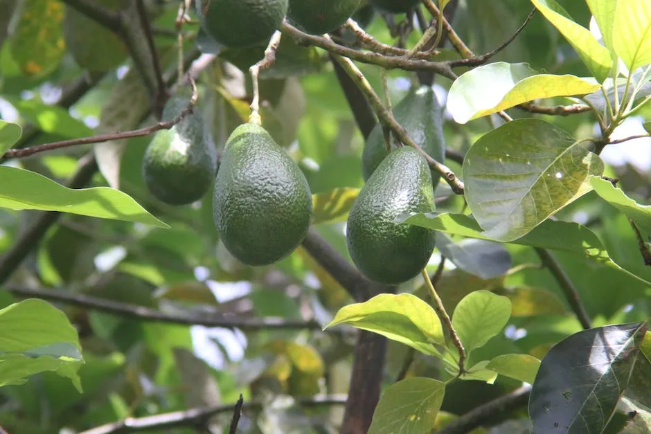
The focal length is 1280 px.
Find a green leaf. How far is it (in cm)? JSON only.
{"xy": [507, 89], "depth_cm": 92.5}
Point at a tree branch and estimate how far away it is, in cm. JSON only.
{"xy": [106, 136], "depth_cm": 101.1}
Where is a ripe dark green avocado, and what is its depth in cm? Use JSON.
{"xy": [260, 198], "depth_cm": 92.6}
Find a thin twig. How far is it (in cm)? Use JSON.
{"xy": [155, 313], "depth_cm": 156.6}
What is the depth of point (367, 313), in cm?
93.8
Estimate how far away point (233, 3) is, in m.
0.94
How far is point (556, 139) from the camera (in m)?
0.96
